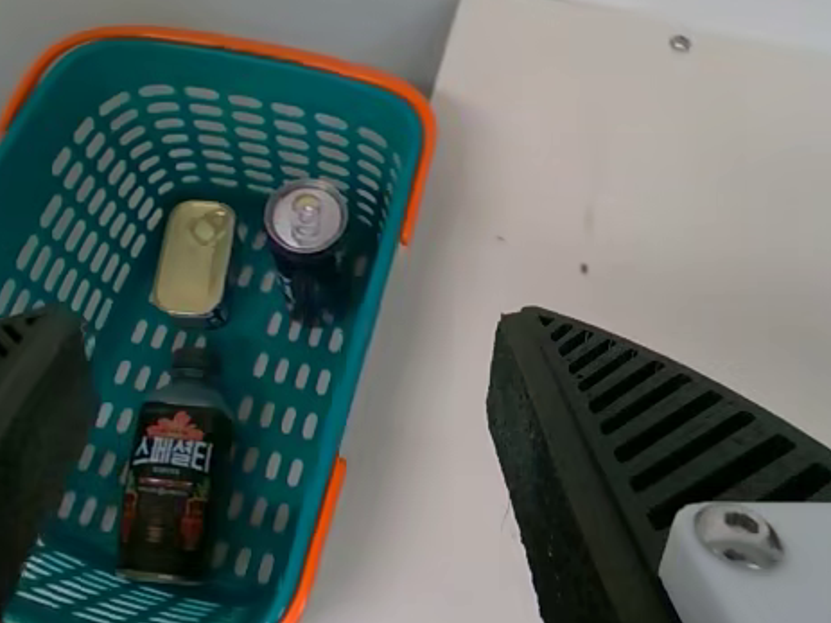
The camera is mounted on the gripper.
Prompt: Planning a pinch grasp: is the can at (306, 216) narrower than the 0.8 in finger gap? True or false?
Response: false

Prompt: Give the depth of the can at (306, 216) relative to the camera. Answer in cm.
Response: about 46.6 cm

